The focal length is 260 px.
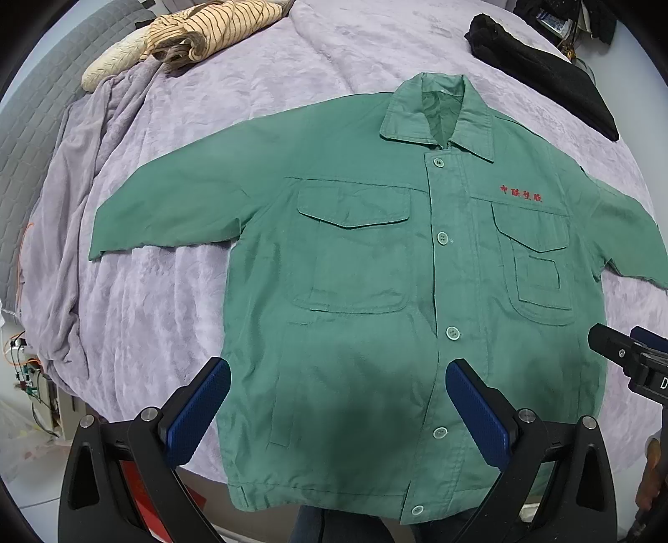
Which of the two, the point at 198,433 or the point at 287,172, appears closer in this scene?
the point at 198,433

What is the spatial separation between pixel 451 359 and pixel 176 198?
430 millimetres

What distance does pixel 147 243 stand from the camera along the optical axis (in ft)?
1.027

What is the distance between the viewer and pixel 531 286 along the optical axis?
25.0 centimetres

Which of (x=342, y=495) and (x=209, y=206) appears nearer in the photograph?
(x=342, y=495)

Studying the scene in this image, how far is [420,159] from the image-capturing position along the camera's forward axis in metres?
0.296

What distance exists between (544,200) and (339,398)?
38.6 cm

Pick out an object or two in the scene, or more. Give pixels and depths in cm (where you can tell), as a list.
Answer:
- lilac bedspread (175, 301): 29.0 cm
- crumpled beige striped garment (196, 33)
- green buttoned work jacket (368, 259): 27.5 cm
- grey quilted headboard (25, 138)
- black garment (542, 70)

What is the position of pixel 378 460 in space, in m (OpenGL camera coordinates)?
(0.046, -0.184, -0.223)

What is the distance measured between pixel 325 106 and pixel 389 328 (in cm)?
33.6

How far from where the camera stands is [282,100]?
34.7cm

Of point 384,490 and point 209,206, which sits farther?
point 209,206

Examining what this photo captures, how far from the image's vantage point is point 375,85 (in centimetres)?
33.3

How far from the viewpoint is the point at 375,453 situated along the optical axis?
0.734 feet

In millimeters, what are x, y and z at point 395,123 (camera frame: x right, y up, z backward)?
(86, 232, -308)

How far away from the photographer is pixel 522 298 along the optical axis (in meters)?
0.245

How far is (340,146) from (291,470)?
40.5 cm

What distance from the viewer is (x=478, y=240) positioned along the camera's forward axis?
0.888ft
